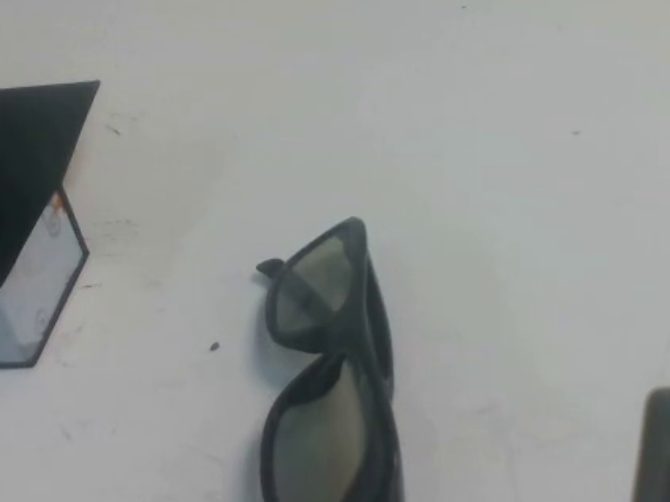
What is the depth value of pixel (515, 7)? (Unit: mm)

535

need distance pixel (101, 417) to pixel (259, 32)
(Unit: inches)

11.5

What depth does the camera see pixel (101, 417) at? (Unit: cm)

32.8

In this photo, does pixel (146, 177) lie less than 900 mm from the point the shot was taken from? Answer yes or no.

yes

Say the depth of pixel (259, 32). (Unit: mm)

553

